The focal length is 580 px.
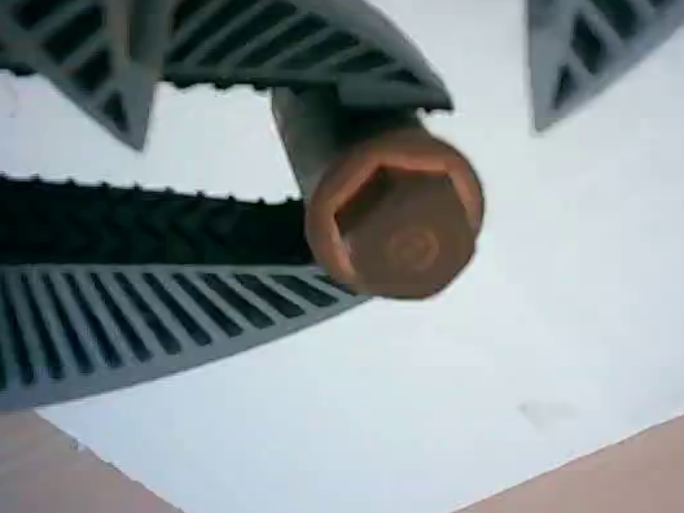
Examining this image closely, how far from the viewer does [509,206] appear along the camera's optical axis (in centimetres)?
30.1

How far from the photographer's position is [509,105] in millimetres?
264

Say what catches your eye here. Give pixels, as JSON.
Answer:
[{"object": "bolt", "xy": [394, 210]}]

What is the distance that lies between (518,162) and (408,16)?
0.090m

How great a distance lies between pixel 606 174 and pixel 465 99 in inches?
3.16

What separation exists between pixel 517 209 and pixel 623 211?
5.1cm

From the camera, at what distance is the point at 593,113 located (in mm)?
262

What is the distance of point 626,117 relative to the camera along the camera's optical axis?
0.862ft

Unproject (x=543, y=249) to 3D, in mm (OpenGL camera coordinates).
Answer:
(108, 4, -317)

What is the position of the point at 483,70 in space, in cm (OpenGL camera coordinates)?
(6.1, 8.1, -25.3)

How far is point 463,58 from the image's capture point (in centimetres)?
25.0

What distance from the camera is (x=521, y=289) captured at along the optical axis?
0.336m

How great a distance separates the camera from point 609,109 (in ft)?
0.856

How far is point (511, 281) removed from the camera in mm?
333

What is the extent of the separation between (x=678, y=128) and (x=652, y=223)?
54 millimetres
